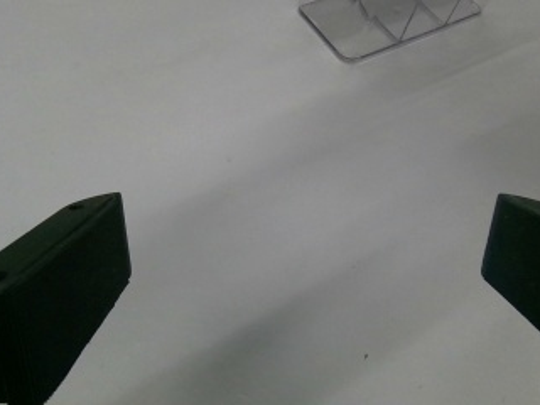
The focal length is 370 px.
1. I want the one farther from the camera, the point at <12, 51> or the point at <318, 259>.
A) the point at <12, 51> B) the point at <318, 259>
A)
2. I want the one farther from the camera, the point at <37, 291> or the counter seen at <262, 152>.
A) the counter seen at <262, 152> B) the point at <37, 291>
A)
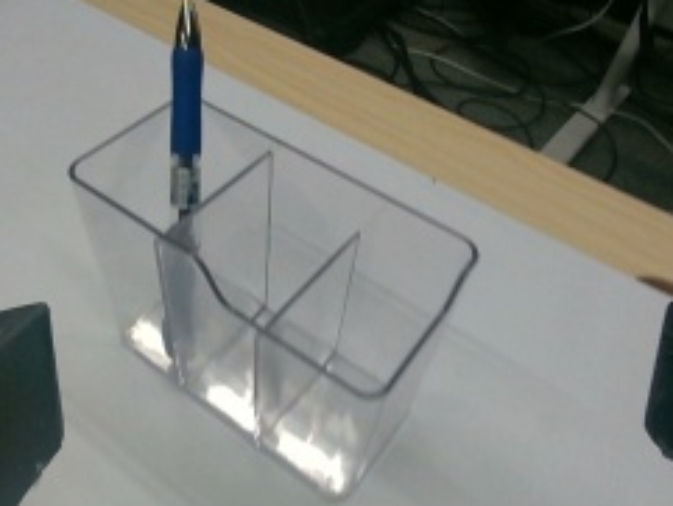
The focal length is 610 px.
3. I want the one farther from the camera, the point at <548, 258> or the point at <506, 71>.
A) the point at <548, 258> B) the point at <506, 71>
B)
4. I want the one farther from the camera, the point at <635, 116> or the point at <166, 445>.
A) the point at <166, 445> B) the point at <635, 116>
B)
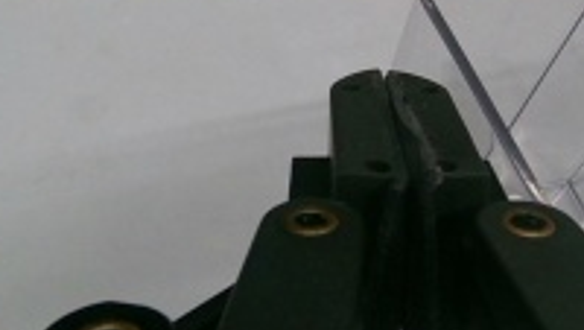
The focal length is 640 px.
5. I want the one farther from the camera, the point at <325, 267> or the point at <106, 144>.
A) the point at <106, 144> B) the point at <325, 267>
A)
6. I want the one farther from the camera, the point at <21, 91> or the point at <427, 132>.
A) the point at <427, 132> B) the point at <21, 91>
B)
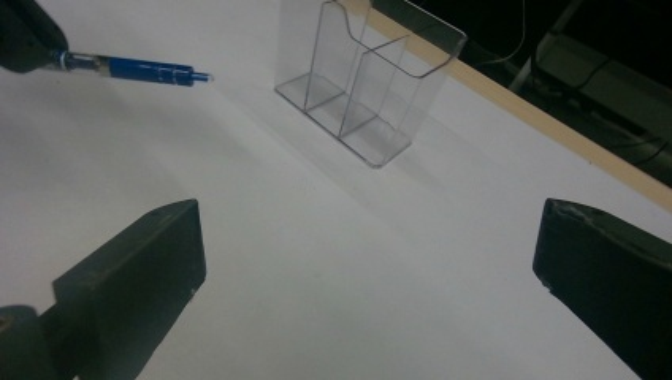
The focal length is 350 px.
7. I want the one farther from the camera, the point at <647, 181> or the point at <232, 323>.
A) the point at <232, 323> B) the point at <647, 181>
B)
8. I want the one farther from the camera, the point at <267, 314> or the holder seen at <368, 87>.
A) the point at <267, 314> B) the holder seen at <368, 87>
B)
